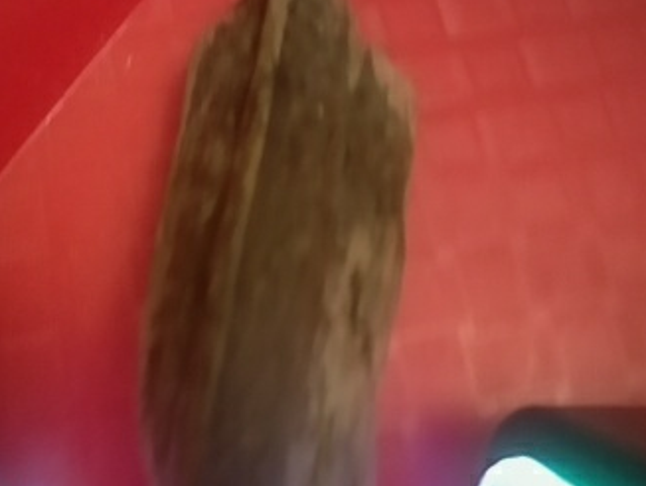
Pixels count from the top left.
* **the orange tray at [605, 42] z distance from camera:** 9cm.
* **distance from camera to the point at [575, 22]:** 9cm.
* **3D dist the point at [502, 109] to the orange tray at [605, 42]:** 2cm.
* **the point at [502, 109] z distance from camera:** 9cm.
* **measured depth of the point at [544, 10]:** 9cm.
